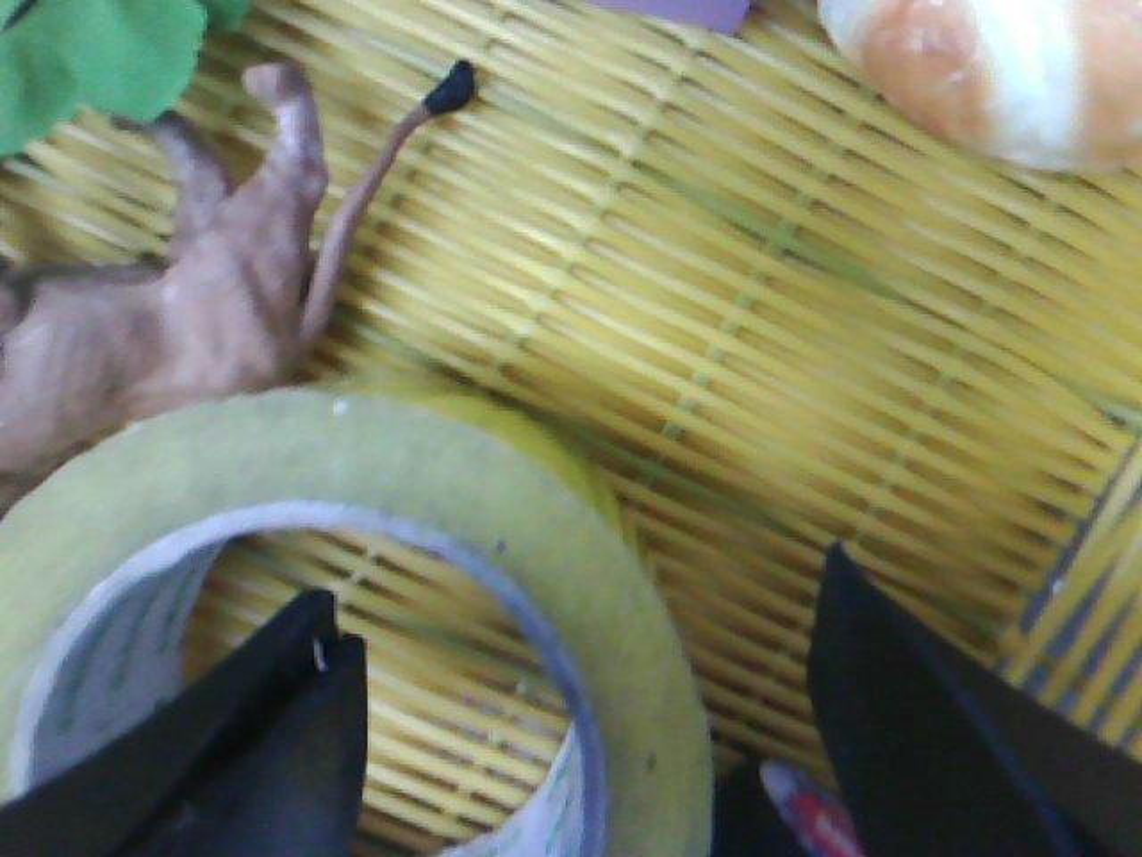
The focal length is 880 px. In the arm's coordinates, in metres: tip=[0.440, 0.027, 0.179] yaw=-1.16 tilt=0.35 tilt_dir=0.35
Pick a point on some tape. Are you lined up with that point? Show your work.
Tape: at (109, 549)
Going straight down, the gripper lands at: (587, 637)
Error right in the image ≈ -0.066 m
Error up in the image ≈ 0.014 m
Image right, in the arm's axes = (cos(yaw), sin(yaw)) = (cos(-1.16), sin(-1.16)) = (0.399, -0.917)
Image up, in the arm's axes = (-sin(yaw), cos(yaw)) = (0.917, 0.399)
Move = error right * image right + error up * image up = -0.066 * (0.399, -0.917) + 0.014 * (0.917, 0.399) = (-0.013, 0.066) m
Target = tip + move = (0.440, 0.027) + (-0.013, 0.066) = (0.427, 0.093) m
Distance to move = sqrt((-0.013)^2 + 0.066^2) = 0.067 m
Lined up (within 0.02 m)? 0.067 >= 0.02, so no
